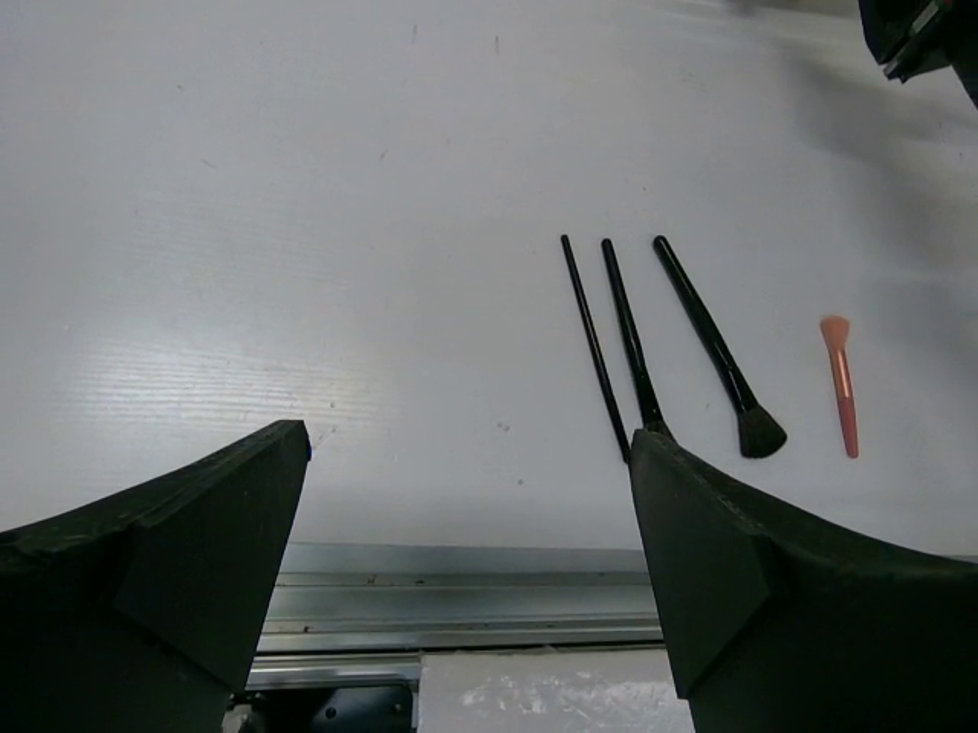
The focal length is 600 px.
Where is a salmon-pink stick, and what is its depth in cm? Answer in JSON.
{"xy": [838, 385], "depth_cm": 49.0}
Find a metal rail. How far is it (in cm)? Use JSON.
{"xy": [459, 588], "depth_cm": 41.3}
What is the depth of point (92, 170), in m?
0.38
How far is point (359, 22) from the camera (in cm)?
43.9
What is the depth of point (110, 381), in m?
0.37
